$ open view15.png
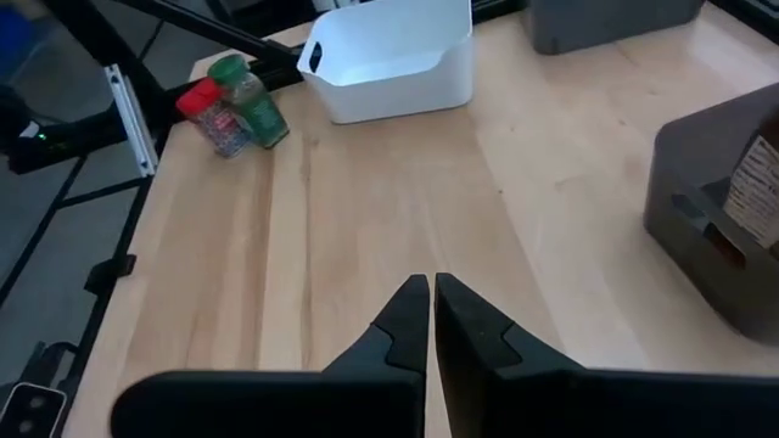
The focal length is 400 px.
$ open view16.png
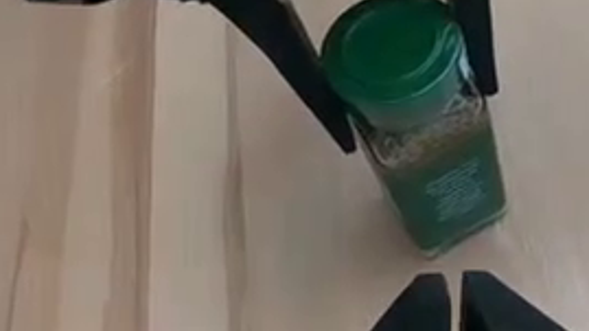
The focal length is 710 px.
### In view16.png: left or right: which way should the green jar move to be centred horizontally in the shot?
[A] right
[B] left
B

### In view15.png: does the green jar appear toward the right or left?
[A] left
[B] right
A

